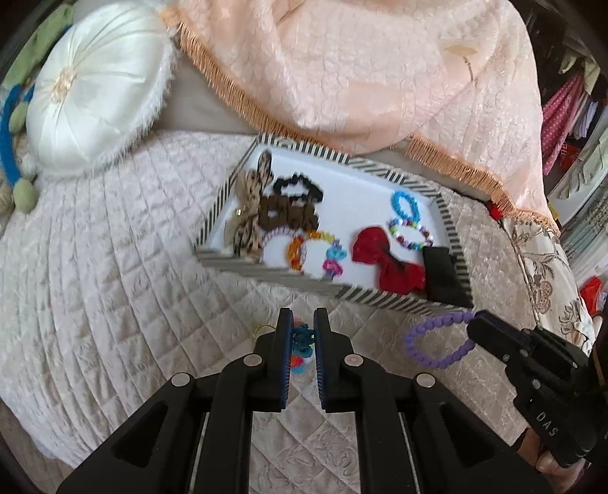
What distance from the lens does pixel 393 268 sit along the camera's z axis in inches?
10.35

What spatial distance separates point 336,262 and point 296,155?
19.7 cm

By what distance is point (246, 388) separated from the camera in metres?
0.07

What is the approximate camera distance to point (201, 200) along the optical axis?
0.28 meters

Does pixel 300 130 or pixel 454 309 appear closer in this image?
pixel 454 309

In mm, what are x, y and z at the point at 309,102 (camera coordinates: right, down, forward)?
(9, -256, 332)

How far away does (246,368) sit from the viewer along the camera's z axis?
0.07m

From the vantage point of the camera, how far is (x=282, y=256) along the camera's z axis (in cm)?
25.5

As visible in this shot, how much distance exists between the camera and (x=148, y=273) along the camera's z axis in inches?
8.30

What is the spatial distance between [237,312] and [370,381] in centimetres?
17.0

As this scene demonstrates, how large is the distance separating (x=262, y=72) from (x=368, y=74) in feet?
0.59

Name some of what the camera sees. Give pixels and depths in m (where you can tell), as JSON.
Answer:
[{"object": "quilted cream bedspread", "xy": [114, 285], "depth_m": 0.190}, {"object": "purple beaded bracelet", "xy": [437, 342]}]

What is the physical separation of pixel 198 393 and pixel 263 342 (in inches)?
1.45

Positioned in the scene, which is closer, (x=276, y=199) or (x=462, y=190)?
(x=276, y=199)

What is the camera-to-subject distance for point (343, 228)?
0.981ft

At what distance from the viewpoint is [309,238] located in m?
0.27

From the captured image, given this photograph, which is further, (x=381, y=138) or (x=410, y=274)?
(x=381, y=138)

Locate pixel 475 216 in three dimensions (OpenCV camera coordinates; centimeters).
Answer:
(39.3, -8.8, 42.8)
